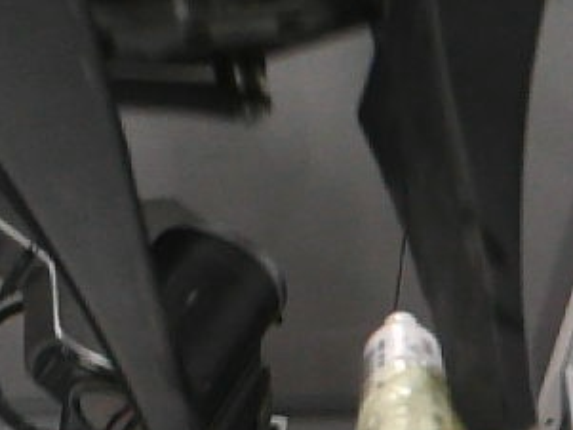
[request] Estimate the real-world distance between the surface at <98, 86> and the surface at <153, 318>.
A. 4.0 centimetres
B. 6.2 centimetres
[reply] A
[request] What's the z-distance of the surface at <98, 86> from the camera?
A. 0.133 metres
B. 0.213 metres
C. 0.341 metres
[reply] A
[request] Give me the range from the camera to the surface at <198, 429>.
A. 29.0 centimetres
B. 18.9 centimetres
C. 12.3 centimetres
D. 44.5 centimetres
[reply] B
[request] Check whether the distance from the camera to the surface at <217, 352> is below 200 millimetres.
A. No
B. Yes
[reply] A
